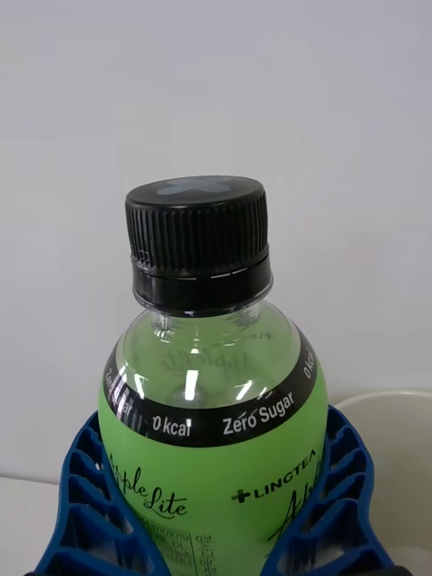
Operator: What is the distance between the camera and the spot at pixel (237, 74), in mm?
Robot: 292
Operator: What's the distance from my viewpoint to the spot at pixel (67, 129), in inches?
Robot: 13.9
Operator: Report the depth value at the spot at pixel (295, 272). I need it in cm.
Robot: 34.6
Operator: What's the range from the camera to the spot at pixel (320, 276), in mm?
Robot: 340
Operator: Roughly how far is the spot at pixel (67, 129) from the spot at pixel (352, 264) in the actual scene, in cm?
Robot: 30.9
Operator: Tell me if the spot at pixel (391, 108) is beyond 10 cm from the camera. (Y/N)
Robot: Y
